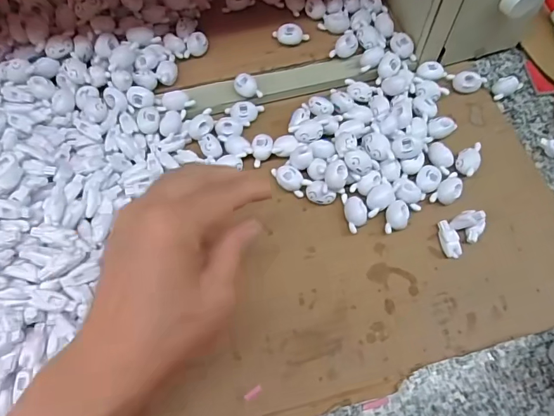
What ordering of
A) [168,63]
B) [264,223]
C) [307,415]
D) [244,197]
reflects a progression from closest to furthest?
1. [244,197]
2. [307,415]
3. [264,223]
4. [168,63]

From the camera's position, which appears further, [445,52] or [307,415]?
[445,52]

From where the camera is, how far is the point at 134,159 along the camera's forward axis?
343 millimetres

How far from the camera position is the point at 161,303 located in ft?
0.607

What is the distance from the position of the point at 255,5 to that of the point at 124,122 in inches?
7.38

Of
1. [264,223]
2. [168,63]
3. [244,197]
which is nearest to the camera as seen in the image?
[244,197]

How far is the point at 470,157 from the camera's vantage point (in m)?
0.335

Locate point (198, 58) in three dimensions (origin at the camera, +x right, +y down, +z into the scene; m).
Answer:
(-0.074, -0.142, 0.386)

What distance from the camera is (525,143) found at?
1.184 feet

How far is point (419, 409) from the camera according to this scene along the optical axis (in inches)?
10.63

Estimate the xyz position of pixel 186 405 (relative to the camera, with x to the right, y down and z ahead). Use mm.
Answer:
(-61, 132, 270)

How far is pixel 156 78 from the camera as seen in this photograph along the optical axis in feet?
1.181

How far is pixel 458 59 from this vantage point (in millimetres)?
391

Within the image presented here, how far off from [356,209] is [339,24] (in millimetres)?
192

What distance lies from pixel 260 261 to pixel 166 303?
0.134 m

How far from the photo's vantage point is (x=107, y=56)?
0.357 meters

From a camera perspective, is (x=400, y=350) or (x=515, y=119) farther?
(x=515, y=119)

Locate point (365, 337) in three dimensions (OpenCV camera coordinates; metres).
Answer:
(0.063, 0.092, 0.287)

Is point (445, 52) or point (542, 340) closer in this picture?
point (542, 340)

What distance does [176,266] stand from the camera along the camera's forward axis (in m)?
0.190

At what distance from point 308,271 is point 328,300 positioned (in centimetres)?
2.7

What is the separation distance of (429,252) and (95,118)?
28.9cm

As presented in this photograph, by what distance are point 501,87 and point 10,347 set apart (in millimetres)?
441
